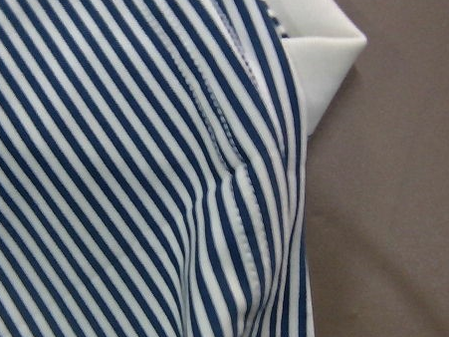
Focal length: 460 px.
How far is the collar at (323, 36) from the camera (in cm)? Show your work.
True size ≈ 2.5 cm
Opposite edges: (286, 51), (355, 25)
Apparent size = √((355 - 286)² + (51 - 25)²) = 74 px
Depth = focal length · true size / apparent size = 460 · 2.5 / 74 = 15.5 cm
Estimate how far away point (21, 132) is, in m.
0.159
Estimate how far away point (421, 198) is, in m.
0.158
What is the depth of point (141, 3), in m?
0.159
